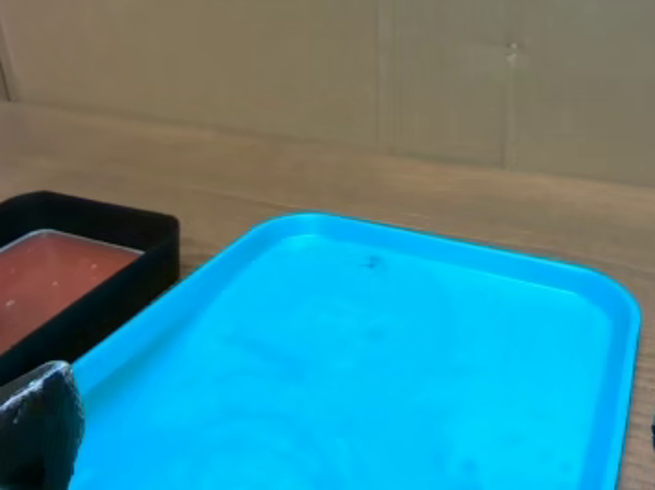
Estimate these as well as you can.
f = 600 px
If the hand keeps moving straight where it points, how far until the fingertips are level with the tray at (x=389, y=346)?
Still 228 millimetres.
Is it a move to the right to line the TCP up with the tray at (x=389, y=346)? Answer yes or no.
yes
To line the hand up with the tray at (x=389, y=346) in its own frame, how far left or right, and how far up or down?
Move the gripper 14 millimetres to the right and 183 millimetres down.
